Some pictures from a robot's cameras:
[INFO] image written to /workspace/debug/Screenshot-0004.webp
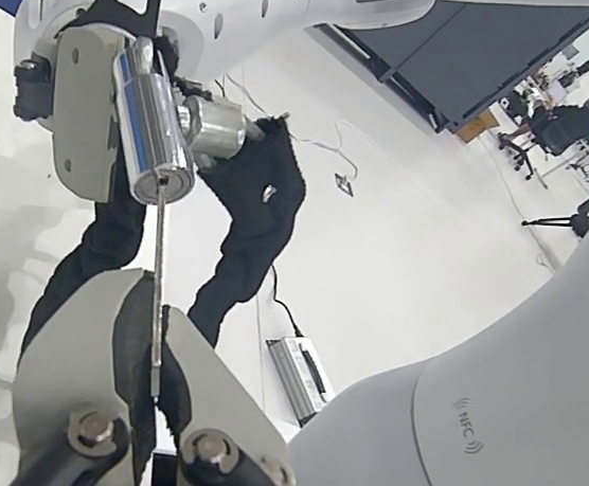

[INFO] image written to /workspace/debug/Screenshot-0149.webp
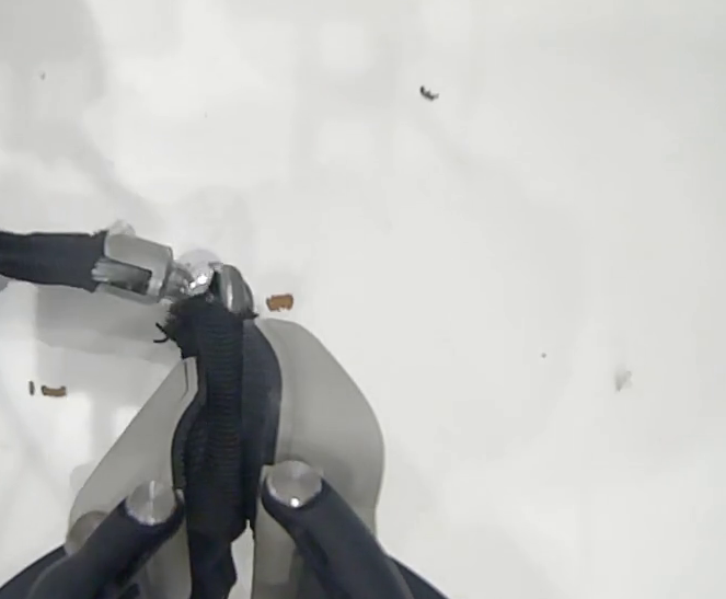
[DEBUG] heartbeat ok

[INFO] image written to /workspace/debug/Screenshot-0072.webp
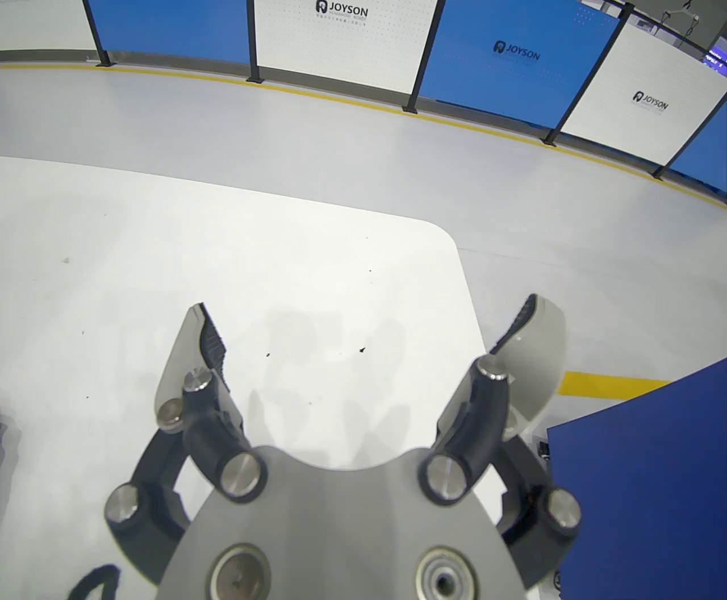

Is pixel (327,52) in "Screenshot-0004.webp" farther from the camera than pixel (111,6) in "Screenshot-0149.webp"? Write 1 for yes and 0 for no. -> 1
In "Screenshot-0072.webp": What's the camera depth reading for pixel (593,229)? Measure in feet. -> 5.8 ft
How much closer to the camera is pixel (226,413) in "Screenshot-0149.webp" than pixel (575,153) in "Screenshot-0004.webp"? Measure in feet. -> 19.1 ft
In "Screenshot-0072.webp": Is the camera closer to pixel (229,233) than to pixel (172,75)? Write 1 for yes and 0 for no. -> 1
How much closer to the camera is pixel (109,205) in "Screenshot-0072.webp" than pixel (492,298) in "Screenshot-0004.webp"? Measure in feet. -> 10.2 ft
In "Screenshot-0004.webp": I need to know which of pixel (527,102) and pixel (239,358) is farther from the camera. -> pixel (527,102)
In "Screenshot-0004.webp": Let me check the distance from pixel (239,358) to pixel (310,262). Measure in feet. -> 2.8 ft
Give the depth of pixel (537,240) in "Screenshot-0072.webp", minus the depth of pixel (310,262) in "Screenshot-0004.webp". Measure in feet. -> -2.3 ft
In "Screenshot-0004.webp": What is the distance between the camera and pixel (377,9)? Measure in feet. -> 1.7 ft
